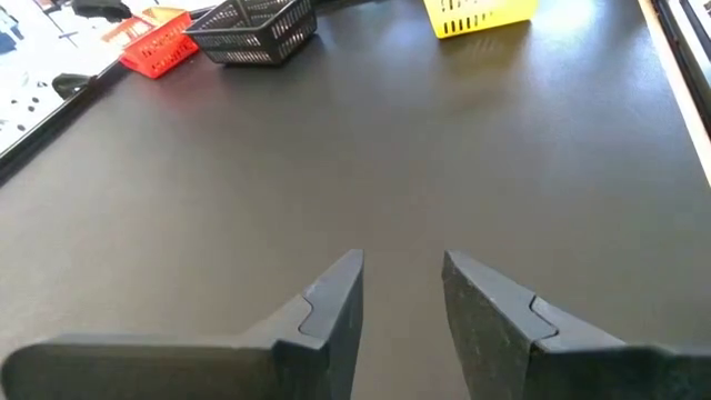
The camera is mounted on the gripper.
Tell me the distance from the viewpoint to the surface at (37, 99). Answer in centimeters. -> 59.2
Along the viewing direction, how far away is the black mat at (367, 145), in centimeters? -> 29.4
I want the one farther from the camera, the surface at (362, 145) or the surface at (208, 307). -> surface at (362, 145)
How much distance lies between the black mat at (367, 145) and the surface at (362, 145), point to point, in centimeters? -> 0.4
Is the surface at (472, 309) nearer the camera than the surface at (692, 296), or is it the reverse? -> surface at (472, 309)
